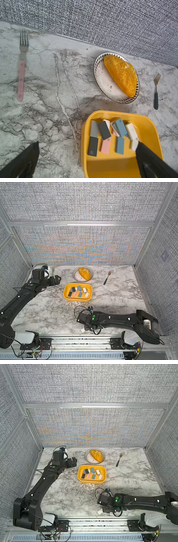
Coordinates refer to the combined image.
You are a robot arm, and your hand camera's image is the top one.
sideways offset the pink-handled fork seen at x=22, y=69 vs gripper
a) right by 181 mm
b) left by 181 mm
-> b
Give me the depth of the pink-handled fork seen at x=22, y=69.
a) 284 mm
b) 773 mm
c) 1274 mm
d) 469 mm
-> a
